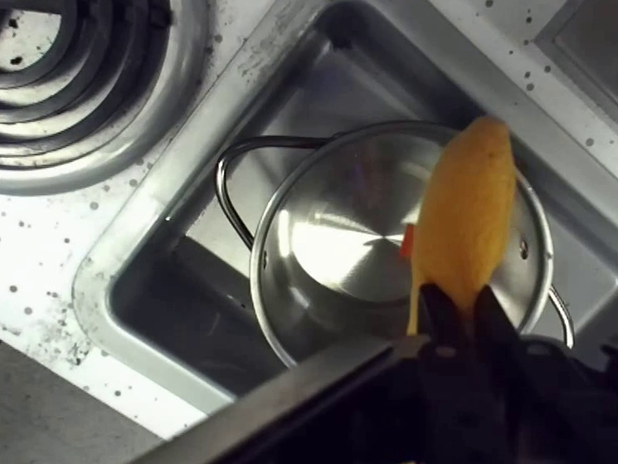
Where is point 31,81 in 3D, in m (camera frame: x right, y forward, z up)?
(-0.097, 0.226, 0.053)

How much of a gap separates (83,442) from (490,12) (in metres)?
0.919

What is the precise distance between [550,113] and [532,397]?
0.568ft

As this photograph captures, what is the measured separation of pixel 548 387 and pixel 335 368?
1.52 inches

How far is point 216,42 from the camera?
234 mm

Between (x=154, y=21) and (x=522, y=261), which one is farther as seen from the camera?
(x=522, y=261)

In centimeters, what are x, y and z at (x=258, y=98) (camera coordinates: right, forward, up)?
(-1.9, 23.8, 5.1)

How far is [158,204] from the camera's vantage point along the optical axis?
0.804 feet

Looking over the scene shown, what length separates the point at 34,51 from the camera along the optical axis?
23.1cm

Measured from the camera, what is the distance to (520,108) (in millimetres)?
237

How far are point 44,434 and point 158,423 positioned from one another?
77.4 centimetres

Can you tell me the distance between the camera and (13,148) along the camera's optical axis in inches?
9.16

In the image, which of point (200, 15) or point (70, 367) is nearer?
point (200, 15)

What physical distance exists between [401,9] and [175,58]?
84mm

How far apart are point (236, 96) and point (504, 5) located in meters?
0.109

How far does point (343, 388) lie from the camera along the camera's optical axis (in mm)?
106

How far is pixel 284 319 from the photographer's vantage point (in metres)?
0.270

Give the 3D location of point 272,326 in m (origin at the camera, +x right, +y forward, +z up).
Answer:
(-0.015, 0.263, -0.041)

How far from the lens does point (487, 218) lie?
15.6cm

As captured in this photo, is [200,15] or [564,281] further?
[564,281]

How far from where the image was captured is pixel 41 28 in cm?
22.8
